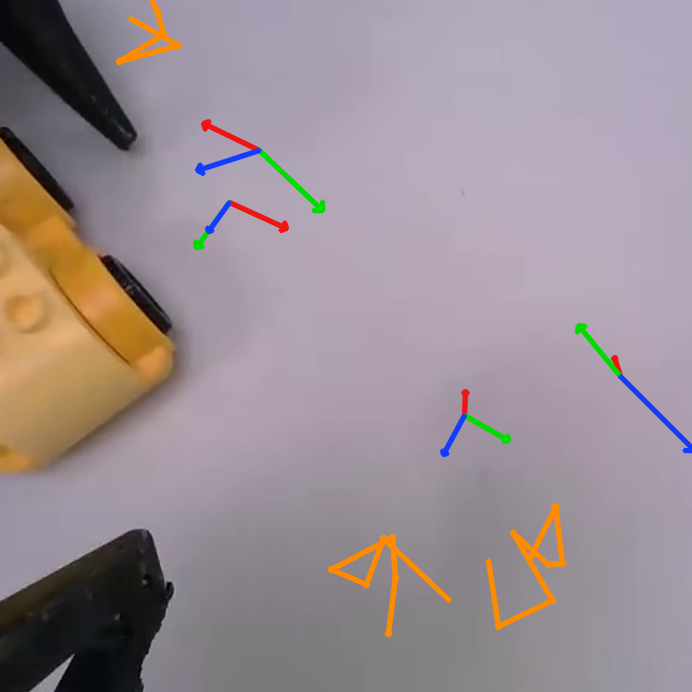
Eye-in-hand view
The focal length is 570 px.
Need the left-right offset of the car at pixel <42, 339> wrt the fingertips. Looks like 93 mm left.
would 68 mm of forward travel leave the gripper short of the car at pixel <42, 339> nope
